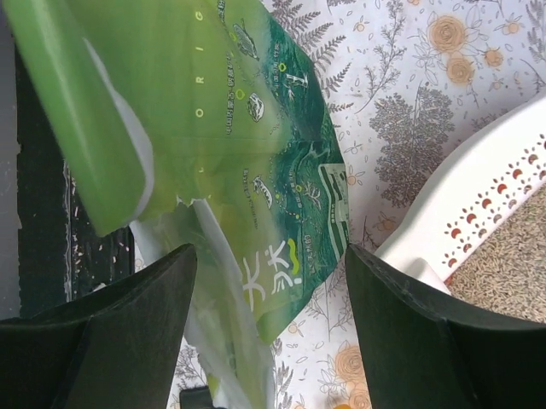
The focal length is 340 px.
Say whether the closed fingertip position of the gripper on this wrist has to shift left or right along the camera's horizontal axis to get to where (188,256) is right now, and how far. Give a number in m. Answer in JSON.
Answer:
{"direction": "left", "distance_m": 0.032}

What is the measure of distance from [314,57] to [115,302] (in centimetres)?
33.9

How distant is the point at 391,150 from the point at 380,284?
0.941 feet

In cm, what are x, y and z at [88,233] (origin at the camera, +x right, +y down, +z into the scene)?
(-19.8, 2.7, 35.7)

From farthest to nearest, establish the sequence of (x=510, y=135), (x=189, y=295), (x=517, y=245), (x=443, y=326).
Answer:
(x=517, y=245) > (x=510, y=135) > (x=189, y=295) > (x=443, y=326)

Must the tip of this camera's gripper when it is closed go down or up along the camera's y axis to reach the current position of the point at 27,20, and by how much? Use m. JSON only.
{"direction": "up", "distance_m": 0.059}

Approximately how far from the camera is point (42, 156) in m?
0.354

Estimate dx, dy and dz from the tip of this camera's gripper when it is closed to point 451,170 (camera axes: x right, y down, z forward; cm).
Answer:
(13.3, -4.7, 9.6)

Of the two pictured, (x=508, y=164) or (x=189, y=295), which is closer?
(x=189, y=295)

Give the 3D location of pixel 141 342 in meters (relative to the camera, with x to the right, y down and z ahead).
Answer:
(-0.035, 0.035, 0.088)

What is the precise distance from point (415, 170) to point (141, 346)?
1.099 feet

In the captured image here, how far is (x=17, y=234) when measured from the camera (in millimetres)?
355

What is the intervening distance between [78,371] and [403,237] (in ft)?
0.745

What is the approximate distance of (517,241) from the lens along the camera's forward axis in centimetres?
33.9

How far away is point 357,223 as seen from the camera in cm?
35.5

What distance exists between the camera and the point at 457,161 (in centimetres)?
24.6

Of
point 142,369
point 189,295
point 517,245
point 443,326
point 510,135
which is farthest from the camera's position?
point 517,245

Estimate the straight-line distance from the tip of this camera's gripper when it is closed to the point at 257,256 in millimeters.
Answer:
48

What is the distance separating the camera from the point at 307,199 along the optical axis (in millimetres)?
239

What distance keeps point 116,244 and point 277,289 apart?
22.6cm

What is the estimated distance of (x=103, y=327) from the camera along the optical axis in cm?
6.9

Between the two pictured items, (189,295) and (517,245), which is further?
(517,245)

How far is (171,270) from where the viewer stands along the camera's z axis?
0.113m

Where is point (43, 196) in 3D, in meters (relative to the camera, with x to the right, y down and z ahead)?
(-0.245, -0.013, 0.354)

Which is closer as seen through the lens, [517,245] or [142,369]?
[142,369]

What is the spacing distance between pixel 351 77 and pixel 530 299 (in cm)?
29.0

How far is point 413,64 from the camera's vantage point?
1.164 feet
